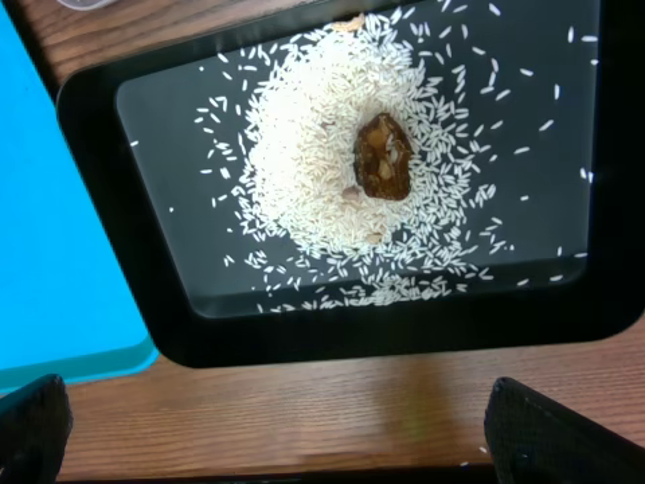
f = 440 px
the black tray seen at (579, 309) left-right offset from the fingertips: right: 16.9 cm
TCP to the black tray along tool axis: 13.3 cm
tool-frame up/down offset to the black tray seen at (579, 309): down: 6.4 cm
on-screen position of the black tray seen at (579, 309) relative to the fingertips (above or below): above
